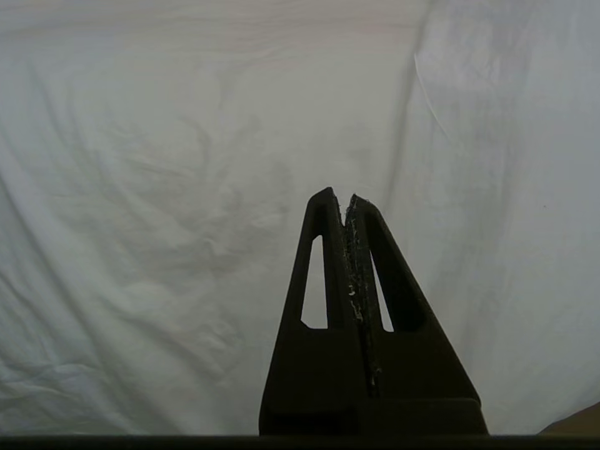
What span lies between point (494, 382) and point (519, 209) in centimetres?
12.0

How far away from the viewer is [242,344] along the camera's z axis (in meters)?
0.353

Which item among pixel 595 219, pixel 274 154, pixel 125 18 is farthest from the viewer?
pixel 125 18

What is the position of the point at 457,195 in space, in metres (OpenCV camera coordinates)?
(0.113, -0.021, 0.283)

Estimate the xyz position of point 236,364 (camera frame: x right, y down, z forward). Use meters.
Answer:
(-0.057, 0.124, 0.360)

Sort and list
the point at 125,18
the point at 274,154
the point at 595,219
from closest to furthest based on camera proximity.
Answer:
1. the point at 595,219
2. the point at 274,154
3. the point at 125,18

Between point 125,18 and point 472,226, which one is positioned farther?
point 125,18

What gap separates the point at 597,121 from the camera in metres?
0.263

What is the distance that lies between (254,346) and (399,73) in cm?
26.3

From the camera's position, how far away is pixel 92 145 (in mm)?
342

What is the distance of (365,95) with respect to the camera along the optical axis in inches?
12.90

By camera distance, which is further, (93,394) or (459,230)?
(93,394)

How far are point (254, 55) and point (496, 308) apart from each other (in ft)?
0.966

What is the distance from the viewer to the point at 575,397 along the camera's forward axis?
0.873ft

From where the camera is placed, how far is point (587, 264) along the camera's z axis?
0.832 ft

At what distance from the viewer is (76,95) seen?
1.167 feet

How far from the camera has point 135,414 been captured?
0.379 meters

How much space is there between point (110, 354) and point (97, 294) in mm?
57

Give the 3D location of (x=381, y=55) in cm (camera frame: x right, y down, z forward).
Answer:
(7.1, -14.7, 34.6)

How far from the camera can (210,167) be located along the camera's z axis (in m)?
0.331

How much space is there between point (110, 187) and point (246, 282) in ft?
0.452

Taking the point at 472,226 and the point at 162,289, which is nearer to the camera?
the point at 472,226

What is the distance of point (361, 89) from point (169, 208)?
187 mm
